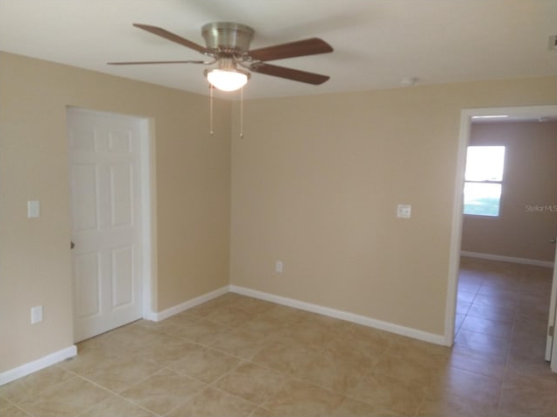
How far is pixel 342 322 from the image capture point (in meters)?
4.02

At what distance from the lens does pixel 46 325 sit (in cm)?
298

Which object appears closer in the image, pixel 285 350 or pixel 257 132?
pixel 285 350

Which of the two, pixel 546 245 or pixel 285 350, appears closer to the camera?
pixel 285 350

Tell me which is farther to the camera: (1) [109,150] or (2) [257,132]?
(2) [257,132]

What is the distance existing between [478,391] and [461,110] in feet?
7.45

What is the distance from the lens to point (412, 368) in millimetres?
3105

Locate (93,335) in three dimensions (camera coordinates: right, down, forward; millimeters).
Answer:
(-1713, 1174, 3496)

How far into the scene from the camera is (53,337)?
303 centimetres

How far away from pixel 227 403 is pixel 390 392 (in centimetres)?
118

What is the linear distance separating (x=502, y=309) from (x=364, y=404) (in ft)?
9.20

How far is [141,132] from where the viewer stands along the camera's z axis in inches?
147

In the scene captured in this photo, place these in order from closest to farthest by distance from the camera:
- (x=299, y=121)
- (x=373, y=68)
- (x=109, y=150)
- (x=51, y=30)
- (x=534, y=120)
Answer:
(x=51, y=30), (x=373, y=68), (x=109, y=150), (x=299, y=121), (x=534, y=120)

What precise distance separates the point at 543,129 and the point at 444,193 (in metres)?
4.17

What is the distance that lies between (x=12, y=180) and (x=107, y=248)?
108 cm

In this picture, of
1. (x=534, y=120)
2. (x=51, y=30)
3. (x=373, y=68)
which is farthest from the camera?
(x=534, y=120)

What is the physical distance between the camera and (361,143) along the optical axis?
3820 mm

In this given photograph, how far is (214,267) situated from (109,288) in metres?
1.29

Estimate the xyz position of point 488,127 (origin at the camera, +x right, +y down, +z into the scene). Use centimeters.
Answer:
(372, -144, 670)

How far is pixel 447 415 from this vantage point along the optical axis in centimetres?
252

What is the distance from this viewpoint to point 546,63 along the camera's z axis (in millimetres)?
2608

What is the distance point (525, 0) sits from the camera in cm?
166

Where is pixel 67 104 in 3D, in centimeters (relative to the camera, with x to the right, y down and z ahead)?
(-166, -82, 298)
